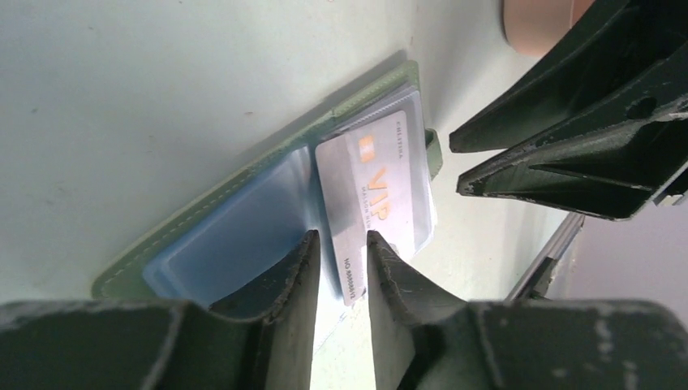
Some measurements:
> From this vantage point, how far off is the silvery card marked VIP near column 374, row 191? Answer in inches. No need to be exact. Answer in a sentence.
From the lens, the silvery card marked VIP near column 374, row 191 is about 6 inches away.
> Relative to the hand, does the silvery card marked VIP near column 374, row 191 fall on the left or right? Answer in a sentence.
In the photo, the silvery card marked VIP near column 374, row 191 is found to the right of the gripper.
